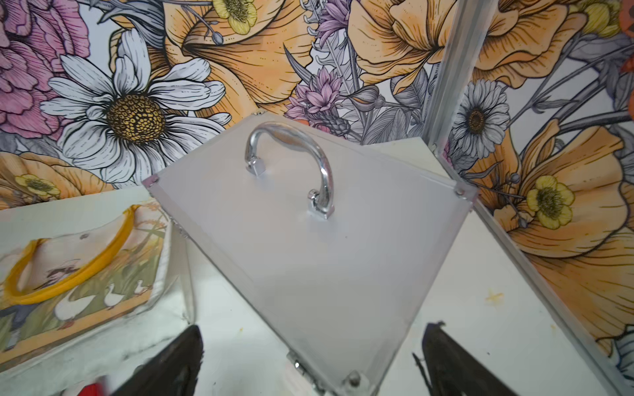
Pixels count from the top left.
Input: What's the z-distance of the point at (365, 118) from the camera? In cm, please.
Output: 47.1 cm
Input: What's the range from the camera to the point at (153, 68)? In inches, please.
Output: 13.8 in
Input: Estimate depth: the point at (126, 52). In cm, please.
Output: 33.2 cm
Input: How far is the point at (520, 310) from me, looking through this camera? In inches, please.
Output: 10.1 in
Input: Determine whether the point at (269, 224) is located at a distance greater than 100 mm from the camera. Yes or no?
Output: Yes
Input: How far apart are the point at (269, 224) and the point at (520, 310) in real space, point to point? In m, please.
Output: 0.305 m
